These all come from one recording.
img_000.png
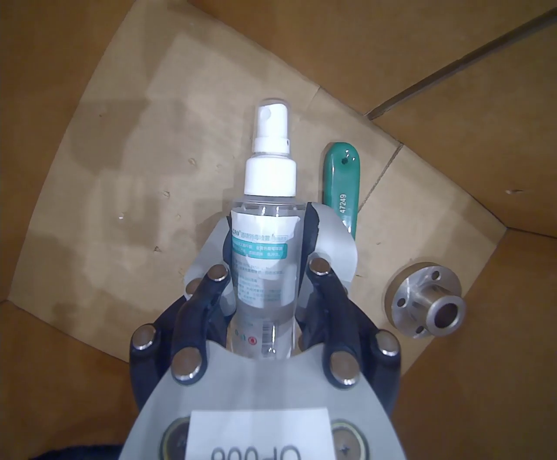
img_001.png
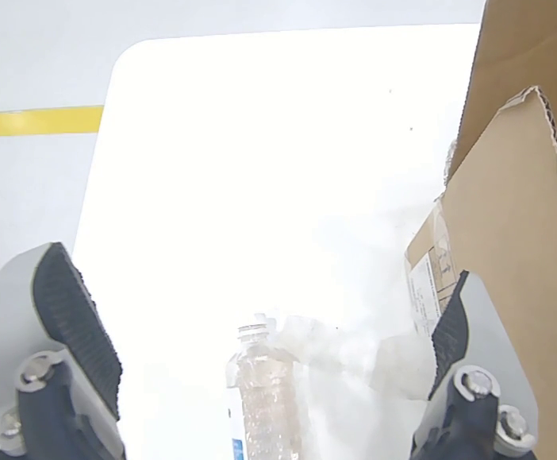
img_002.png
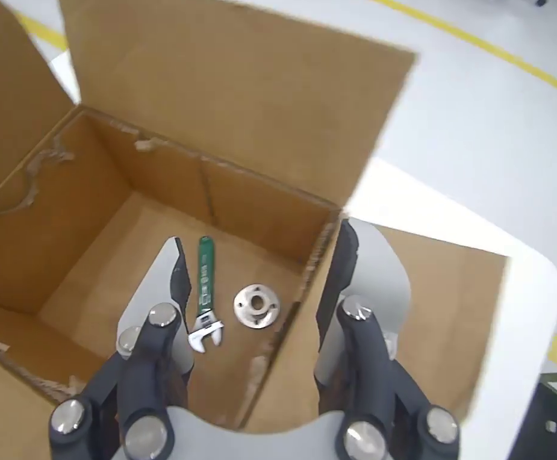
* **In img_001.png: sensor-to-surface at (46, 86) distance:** 133 cm
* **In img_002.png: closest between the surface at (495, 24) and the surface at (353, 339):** the surface at (353, 339)
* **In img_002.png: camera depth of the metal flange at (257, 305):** 37 cm
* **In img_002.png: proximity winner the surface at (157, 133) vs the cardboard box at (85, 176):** the surface at (157, 133)
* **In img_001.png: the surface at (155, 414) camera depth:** 38 cm
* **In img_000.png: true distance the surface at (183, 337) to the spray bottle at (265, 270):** 5 cm
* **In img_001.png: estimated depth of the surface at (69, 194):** 119 cm
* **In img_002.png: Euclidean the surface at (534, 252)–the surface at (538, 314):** 9 cm
